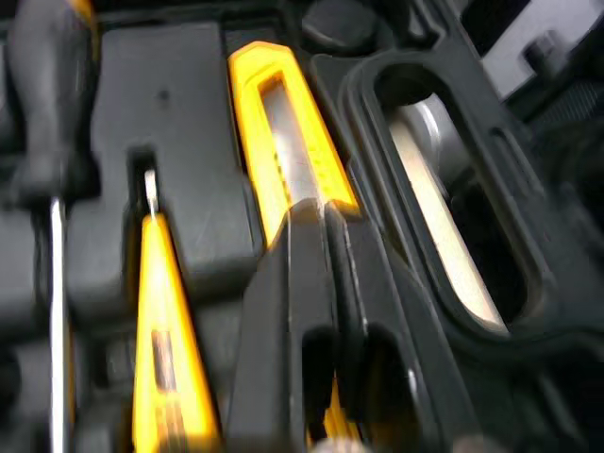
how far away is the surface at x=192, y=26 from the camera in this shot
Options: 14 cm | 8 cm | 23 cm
14 cm
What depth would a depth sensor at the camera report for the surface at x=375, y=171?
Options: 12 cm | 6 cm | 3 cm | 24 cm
12 cm
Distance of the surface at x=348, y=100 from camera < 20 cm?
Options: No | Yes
Yes
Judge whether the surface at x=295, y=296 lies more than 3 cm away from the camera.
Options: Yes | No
Yes
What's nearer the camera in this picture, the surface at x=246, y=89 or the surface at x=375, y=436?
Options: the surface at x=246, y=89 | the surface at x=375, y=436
the surface at x=375, y=436
